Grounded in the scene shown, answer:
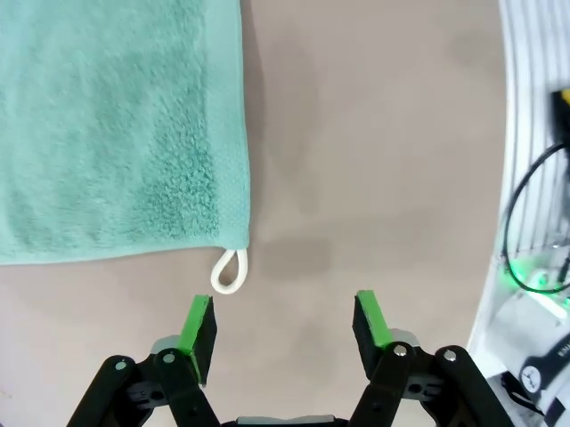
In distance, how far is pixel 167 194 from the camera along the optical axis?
16.2cm

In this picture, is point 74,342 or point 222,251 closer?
point 222,251

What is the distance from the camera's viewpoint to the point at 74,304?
18.9 cm

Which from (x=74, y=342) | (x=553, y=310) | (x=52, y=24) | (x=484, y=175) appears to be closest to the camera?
(x=52, y=24)

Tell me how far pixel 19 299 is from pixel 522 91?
1.781 ft

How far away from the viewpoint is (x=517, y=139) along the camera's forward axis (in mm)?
305

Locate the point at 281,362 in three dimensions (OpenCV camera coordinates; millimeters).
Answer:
(-1, 101, 213)

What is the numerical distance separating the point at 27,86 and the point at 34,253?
0.11m

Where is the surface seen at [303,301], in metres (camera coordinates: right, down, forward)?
(0.012, 0.050, 0.194)

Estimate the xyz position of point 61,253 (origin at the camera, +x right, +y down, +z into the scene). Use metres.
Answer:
(-0.144, 0.022, 0.175)

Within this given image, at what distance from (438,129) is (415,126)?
15 millimetres

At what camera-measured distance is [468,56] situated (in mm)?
145

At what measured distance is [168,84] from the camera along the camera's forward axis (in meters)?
0.14

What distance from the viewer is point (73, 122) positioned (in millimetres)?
147

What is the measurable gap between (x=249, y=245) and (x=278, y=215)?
2.4 cm

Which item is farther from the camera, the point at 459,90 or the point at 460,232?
the point at 460,232

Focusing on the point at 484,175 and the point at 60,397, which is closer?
the point at 484,175

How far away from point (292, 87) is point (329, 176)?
5.0 centimetres

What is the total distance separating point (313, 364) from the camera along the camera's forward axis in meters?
0.21

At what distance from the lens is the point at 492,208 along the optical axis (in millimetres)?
179

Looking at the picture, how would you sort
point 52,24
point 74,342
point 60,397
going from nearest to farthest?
point 52,24, point 74,342, point 60,397

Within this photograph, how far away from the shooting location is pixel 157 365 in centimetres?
9.1

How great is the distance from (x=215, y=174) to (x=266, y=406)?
7.42 inches
